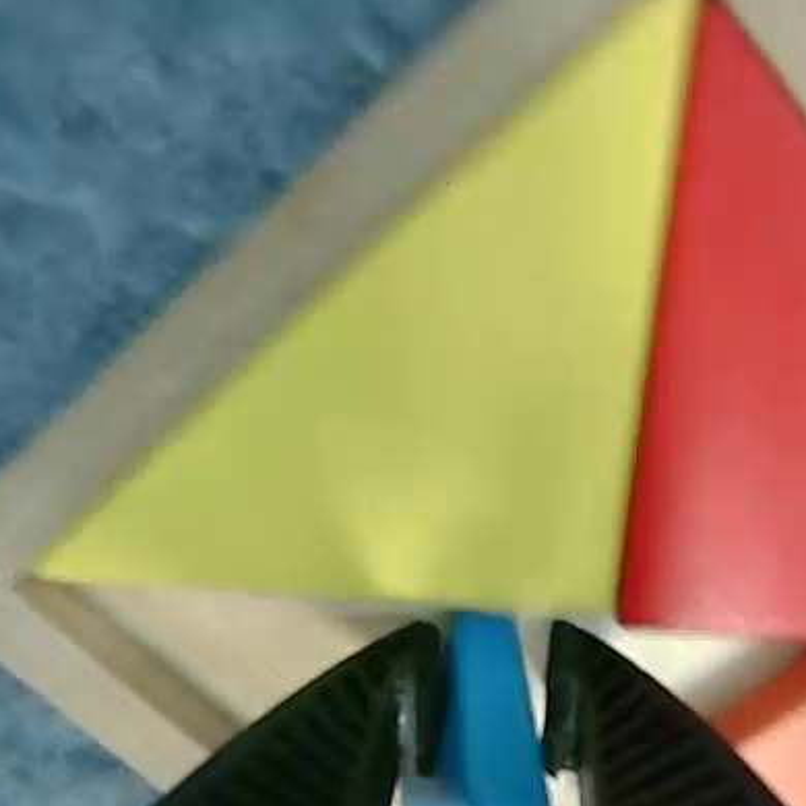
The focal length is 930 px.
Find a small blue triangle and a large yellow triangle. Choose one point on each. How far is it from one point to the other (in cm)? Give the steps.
Small blue triangle: pixel (490, 763), depth ≈ 10.5 cm
Large yellow triangle: pixel (422, 447), depth ≈ 10.6 cm
Gap in the image plane ≈ 3.7 cm
Depth gap = 10.6 - 10.5 = 0.1 cm
Straight-line distance = sqrt(gap in the image plane^2 + depth gap^2) = sqrt(3.7^2 + 0.1^2) = 3.7 cm
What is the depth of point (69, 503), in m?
0.111
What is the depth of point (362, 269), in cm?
9.9
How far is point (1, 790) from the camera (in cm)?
13.7
